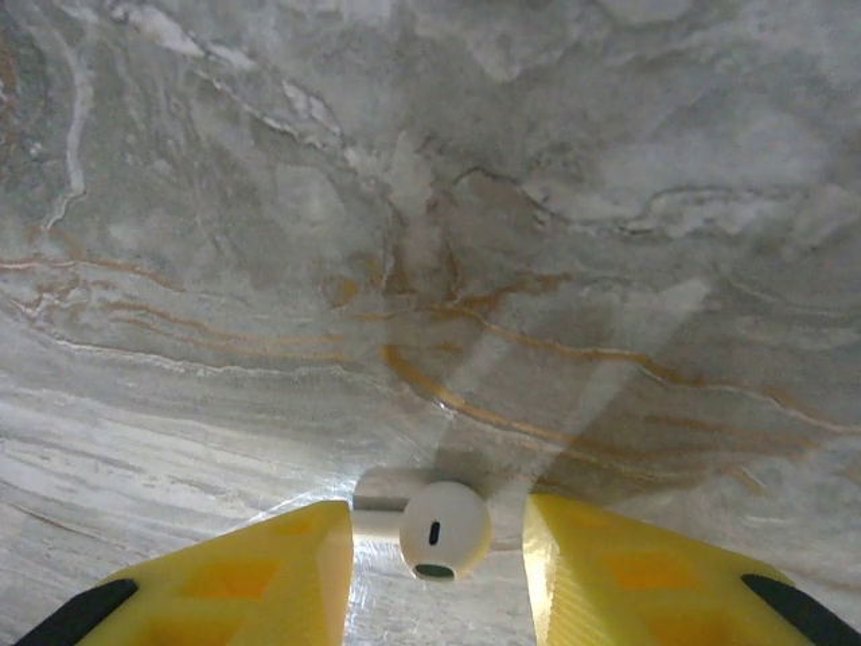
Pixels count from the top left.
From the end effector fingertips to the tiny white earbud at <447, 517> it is 0.2 in.
